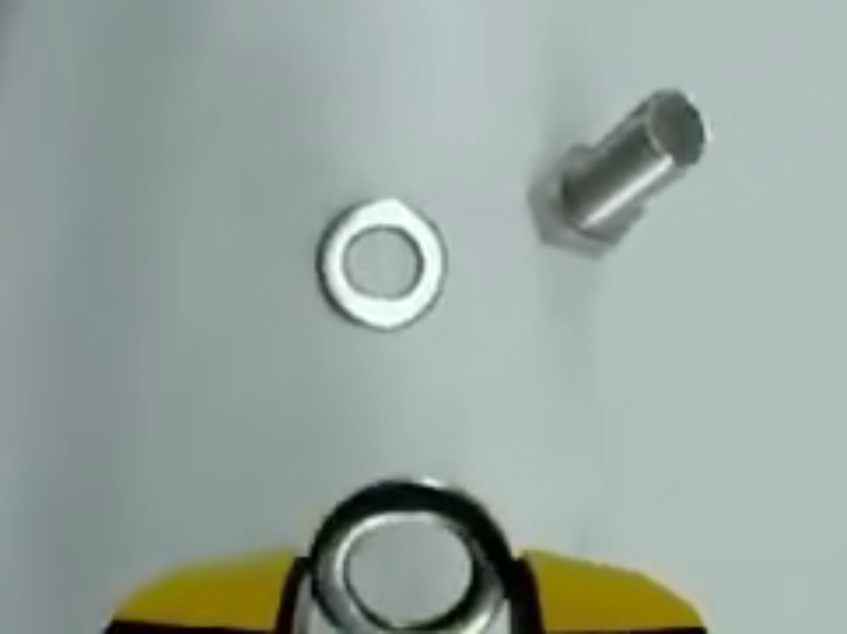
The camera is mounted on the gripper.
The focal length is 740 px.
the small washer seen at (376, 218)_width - 3.4cm.
